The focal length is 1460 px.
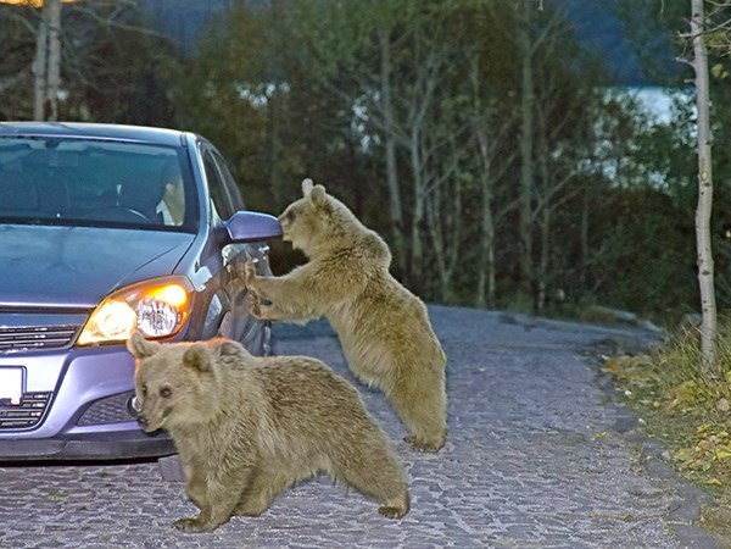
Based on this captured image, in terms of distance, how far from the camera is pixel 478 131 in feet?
146

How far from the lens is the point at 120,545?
21.6 ft

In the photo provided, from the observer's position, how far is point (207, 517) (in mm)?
6716

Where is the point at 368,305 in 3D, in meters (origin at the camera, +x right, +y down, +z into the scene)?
(0.02, 0.18, 8.38)

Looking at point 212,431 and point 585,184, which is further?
point 585,184

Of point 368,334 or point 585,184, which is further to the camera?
point 585,184

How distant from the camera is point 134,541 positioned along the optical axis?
21.9 feet

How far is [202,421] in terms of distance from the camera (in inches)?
259

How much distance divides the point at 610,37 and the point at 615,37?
75.0 inches

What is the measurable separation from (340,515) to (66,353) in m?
1.56

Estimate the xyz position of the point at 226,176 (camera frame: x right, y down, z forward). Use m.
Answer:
(-1.00, -0.70, 10.47)

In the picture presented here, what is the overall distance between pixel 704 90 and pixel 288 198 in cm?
3766

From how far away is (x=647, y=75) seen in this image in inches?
1527

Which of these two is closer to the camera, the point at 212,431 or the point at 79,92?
the point at 212,431

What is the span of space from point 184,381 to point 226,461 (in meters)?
0.43

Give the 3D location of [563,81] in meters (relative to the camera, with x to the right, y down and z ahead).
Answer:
(6.44, -6.29, 47.22)

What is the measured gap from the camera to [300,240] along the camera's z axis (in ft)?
28.3

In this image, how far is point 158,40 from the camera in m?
51.2

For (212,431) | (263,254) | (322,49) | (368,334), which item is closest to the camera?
(212,431)

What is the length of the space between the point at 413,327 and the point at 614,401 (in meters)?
3.46

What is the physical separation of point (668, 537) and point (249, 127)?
43578mm

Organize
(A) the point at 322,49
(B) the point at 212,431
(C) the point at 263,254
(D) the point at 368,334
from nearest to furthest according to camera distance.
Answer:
(B) the point at 212,431
(D) the point at 368,334
(C) the point at 263,254
(A) the point at 322,49

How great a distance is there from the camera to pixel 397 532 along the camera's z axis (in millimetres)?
6862
